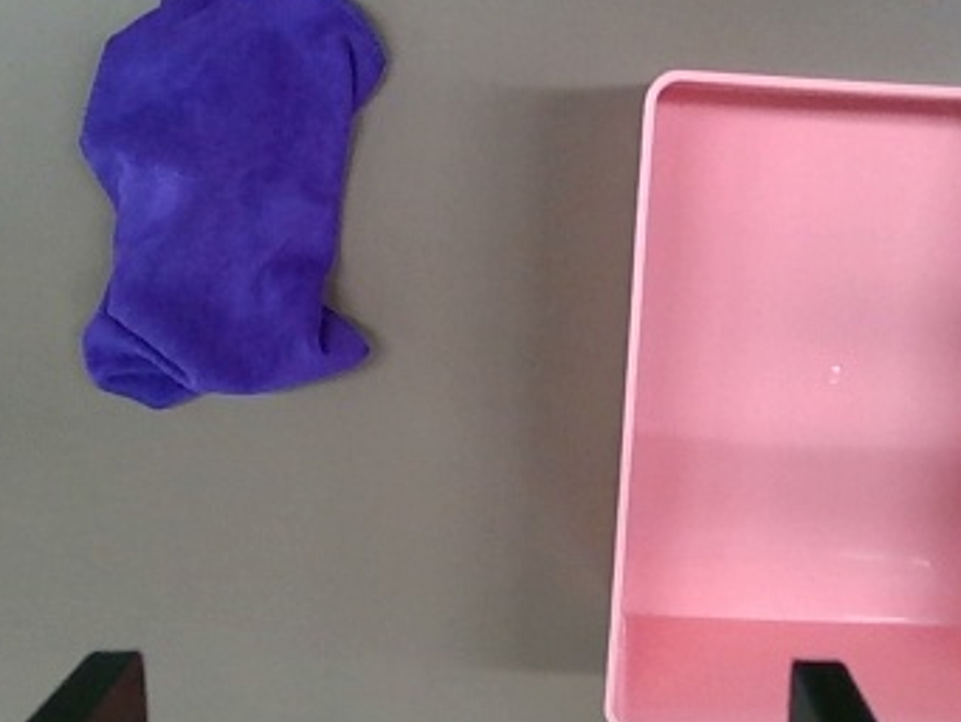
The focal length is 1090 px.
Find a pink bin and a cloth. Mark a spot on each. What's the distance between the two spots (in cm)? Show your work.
Pink bin: at (903, 286), depth ≈ 58.3 cm
Cloth: at (226, 97), depth ≈ 54.4 cm
Offset across the image ≈ 36.3 cm
Depth offset = 58.3 − 54.4 = 3.9 cm
Straight-line distance = √(offset across the image² + depth offset²) = √(36.3² + 3.9²) = 36.5 cm
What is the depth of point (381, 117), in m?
0.566
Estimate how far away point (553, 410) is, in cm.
60.0
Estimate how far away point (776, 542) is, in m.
0.618
